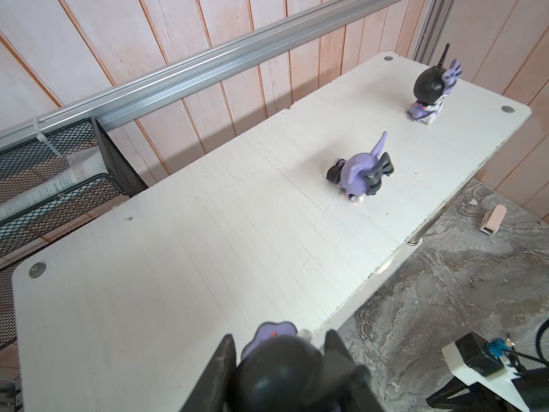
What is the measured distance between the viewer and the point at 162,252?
19.3 cm

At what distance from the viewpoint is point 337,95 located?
0.955ft

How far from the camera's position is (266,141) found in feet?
0.844

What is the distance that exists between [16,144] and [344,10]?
49.1 cm

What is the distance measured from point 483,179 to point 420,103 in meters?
0.586

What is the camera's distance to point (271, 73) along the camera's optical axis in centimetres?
41.9

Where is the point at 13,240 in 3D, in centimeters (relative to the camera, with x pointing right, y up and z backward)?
(-23.3, -2.9, -21.6)

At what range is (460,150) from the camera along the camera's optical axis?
0.737 feet

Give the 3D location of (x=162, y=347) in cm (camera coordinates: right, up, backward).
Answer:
(-7.3, -8.7, -15.4)

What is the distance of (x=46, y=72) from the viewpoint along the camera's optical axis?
0.255 m

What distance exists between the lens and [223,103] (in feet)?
1.308

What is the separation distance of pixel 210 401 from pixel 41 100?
34.7 cm

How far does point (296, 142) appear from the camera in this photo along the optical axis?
25.0 centimetres

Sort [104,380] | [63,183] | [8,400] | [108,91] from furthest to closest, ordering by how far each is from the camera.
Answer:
[8,400] > [108,91] > [63,183] > [104,380]

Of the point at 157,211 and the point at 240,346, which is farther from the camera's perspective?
the point at 157,211

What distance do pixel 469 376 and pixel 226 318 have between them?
0.953 ft

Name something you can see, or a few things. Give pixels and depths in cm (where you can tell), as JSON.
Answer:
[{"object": "small glossy black-and-lilac plastic figurine", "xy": [279, 373]}, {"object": "lilac-and-white dress", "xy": [420, 112], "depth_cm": 24.7}]

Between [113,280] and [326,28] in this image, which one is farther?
[326,28]
